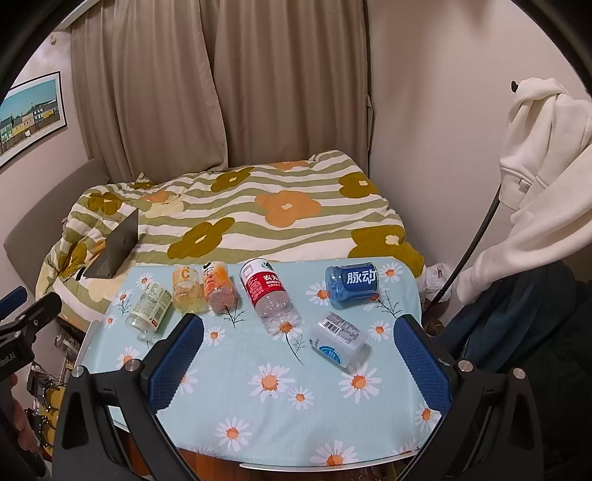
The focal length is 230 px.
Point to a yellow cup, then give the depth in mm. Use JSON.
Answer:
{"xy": [188, 289], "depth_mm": 381}

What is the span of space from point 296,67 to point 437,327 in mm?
1633

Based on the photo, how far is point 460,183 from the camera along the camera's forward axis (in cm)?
62.2

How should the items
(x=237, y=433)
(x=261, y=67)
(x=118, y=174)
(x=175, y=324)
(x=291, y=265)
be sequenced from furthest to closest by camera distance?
1. (x=118, y=174)
2. (x=261, y=67)
3. (x=291, y=265)
4. (x=175, y=324)
5. (x=237, y=433)

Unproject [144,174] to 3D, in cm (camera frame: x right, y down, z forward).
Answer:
(-123.6, -62.9, 147.3)

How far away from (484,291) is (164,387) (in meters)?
0.36

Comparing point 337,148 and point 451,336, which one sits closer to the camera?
point 451,336

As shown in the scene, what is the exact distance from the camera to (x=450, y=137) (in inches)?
24.09

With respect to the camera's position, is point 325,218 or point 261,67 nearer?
point 325,218

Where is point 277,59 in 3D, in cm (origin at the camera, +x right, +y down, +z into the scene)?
(-12.1, -120.3, 104.0)

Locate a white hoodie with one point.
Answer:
(544,148)

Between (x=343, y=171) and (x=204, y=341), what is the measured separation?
112.9 cm

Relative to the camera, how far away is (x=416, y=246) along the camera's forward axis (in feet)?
3.23

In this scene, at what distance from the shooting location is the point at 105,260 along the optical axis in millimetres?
806

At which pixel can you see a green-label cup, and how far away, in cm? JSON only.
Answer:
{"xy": [148, 306], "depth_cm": 34.8}

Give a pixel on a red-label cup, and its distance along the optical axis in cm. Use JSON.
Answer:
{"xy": [267, 288], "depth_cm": 36.7}

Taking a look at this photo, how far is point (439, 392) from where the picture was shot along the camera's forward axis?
6.1cm

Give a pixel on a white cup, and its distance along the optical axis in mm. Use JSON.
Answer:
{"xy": [339, 339], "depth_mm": 295}

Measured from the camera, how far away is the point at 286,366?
32.3cm

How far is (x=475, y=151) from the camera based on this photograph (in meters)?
0.51

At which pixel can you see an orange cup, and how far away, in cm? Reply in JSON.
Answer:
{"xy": [219, 291], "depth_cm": 37.6}

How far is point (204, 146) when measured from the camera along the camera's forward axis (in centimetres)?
132.5

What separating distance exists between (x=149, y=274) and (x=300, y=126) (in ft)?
4.45
